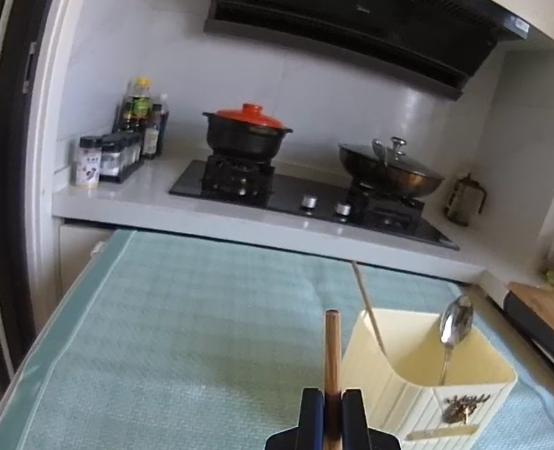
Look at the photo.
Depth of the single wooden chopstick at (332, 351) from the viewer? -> 14.0 cm.
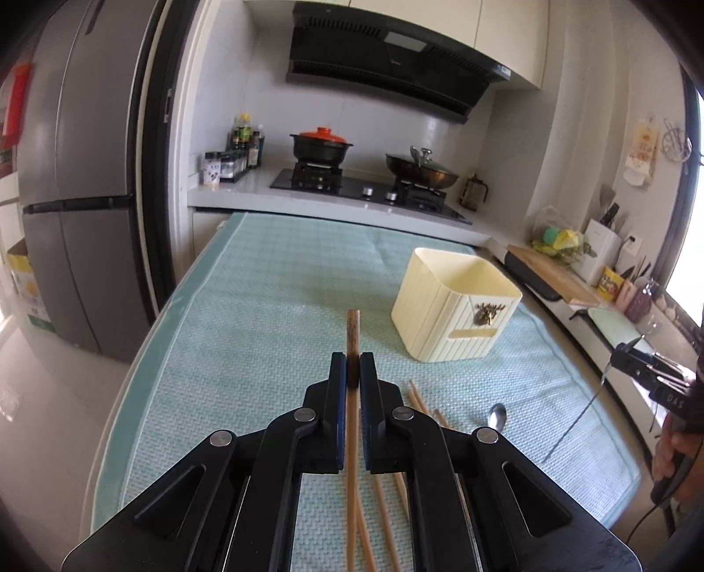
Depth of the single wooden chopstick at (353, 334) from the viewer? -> 14.2 cm.
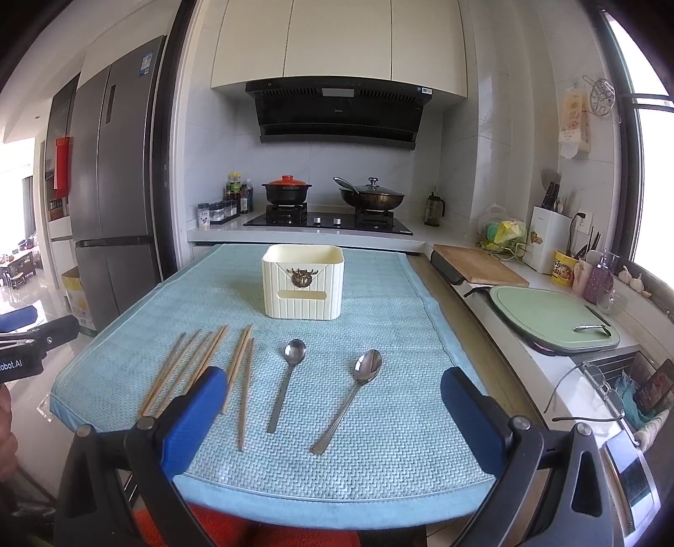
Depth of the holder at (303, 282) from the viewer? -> 49.4 cm.
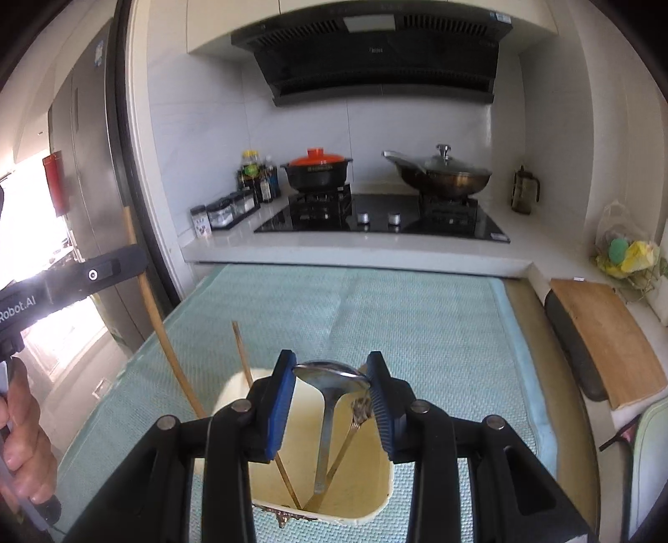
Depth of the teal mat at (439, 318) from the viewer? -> 45.4 cm.
